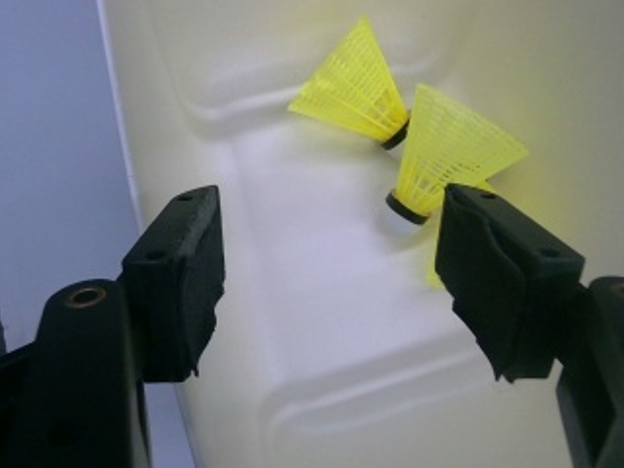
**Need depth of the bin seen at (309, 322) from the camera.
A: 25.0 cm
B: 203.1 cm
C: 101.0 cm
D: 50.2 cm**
A

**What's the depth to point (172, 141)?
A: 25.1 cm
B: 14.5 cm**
A

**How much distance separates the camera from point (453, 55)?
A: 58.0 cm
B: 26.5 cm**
B

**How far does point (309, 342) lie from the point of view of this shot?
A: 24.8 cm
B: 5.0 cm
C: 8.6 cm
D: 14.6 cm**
A

